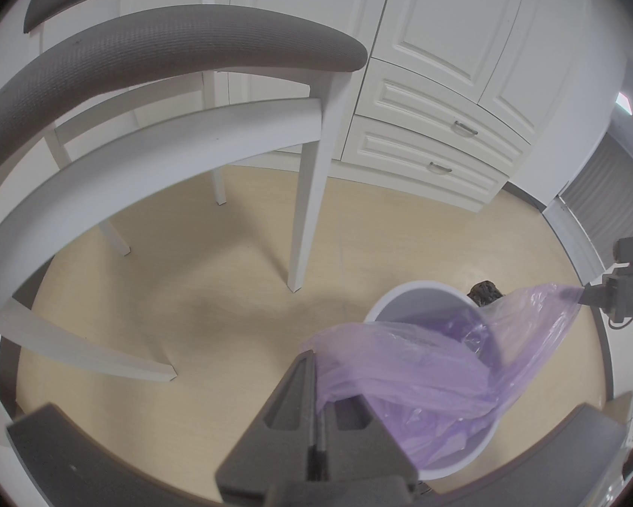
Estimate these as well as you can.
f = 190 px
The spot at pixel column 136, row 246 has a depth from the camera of 0.431 m.
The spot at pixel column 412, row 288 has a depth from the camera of 0.219 m.
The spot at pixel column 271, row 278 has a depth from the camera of 0.458 m.
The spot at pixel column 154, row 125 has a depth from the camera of 0.074 m.
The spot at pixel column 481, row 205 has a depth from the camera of 0.798 m.
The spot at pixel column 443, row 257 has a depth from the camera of 0.605 m.
